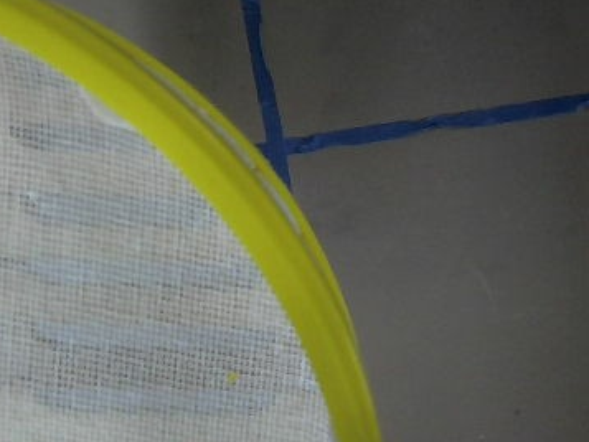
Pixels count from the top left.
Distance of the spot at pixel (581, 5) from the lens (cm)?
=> Approx. 42.1 cm
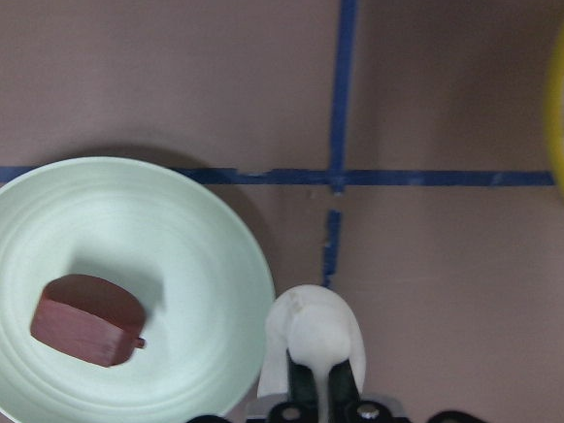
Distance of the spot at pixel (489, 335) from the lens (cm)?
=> Approx. 32.6 cm
